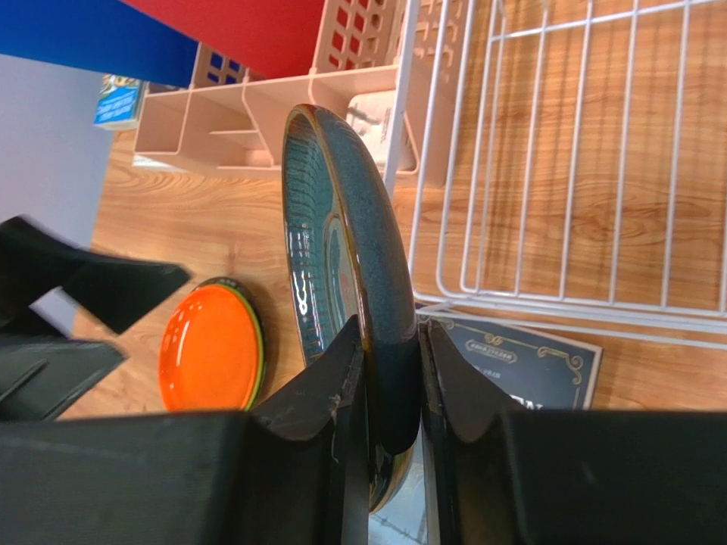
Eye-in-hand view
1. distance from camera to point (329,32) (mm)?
approximately 388 millimetres
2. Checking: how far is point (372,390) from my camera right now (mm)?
approximately 111 millimetres
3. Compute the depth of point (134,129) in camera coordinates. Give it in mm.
approximately 711 millimetres
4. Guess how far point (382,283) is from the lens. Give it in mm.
approximately 109 millimetres
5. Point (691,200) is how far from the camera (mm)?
approximately 291 millimetres
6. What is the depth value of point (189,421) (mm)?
approximately 35 millimetres
